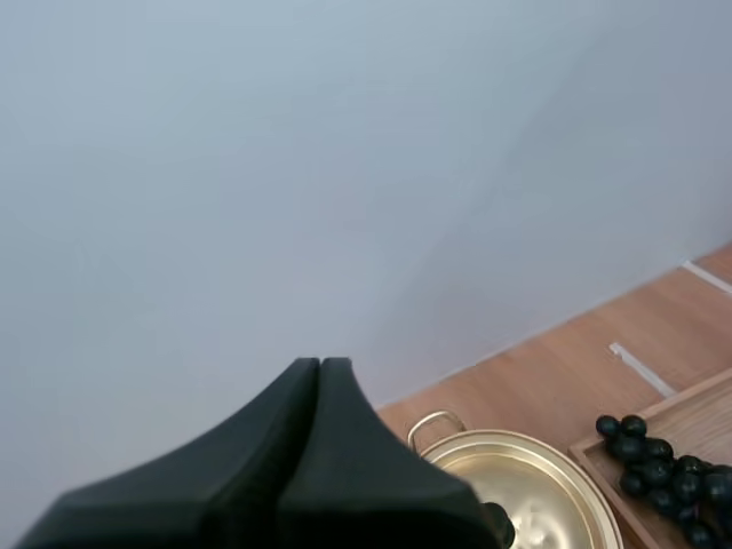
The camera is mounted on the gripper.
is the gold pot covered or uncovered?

uncovered, no lid on

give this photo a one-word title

tabletop

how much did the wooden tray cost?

can't tell from the photo

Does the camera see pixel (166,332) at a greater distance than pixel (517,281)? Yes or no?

No

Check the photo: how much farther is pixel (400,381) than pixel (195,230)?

About 7.1 inches

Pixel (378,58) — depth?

About 12.2 inches

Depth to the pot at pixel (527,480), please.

About 13.8 inches

